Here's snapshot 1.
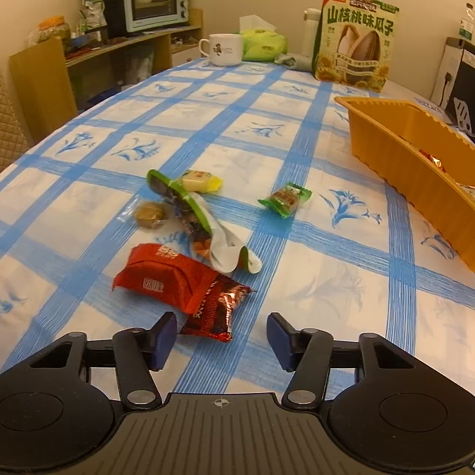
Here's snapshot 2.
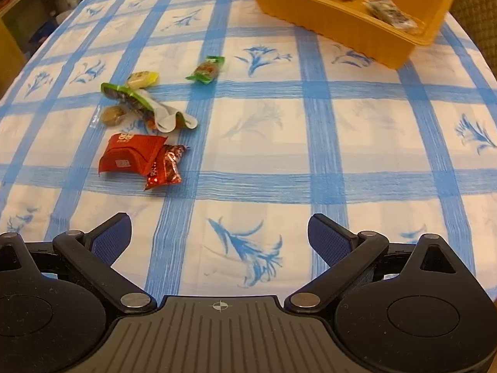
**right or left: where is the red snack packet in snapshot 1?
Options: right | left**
left

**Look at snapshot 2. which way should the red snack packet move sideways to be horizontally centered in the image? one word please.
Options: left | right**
right

